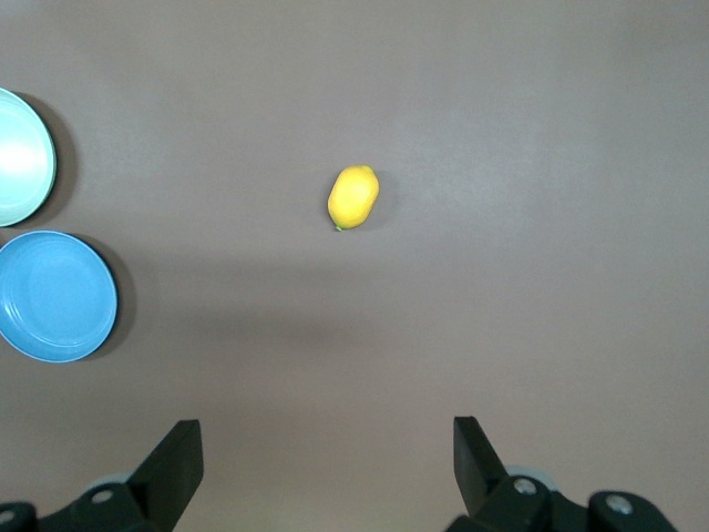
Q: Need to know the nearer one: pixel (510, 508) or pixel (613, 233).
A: Pixel (510, 508).
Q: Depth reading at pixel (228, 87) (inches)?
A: 23.4 inches.
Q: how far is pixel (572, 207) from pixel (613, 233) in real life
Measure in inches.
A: 2.7 inches.
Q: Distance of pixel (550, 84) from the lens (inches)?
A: 22.4 inches.
